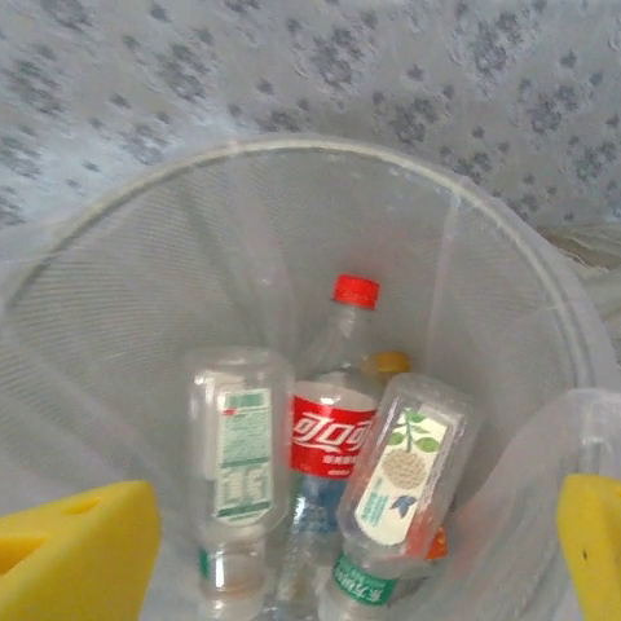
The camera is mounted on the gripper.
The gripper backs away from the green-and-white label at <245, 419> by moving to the right.
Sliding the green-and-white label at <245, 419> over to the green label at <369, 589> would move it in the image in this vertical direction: down.
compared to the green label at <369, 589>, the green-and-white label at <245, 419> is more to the left in this shot.
